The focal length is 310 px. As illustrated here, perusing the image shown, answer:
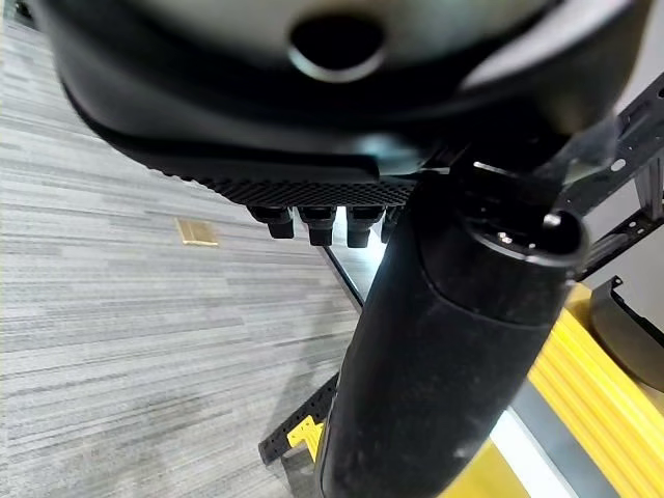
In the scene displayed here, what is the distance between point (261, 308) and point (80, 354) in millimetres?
400

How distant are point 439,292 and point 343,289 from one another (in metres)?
1.10

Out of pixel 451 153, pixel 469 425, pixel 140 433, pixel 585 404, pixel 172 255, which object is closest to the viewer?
pixel 451 153

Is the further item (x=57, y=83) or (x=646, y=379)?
(x=57, y=83)

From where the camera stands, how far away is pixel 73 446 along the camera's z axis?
1.559 ft

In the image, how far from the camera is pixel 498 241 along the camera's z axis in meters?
0.06

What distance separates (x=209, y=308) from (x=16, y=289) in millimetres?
349

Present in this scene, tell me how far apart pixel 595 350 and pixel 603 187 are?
17.0 cm

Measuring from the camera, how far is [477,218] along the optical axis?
6.6 centimetres

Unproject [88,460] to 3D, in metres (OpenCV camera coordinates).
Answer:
(-0.390, 0.298, 0.475)

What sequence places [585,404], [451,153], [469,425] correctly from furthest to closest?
1. [585,404]
2. [469,425]
3. [451,153]

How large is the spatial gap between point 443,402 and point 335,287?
3.509 ft

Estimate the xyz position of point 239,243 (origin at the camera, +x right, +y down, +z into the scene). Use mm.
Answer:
(-343, -69, 1015)

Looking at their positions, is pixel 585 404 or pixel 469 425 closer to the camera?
pixel 469 425

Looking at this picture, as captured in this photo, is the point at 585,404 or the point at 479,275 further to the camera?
the point at 585,404

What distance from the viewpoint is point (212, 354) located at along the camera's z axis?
0.71m

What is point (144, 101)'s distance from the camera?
0.05 meters

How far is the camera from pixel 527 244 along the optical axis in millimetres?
65

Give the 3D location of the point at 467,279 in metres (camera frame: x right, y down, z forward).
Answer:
(0.026, 0.003, 0.067)

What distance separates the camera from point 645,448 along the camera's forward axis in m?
0.26

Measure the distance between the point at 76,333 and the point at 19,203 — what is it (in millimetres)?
364

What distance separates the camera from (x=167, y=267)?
80.1 cm

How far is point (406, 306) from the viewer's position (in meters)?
0.08
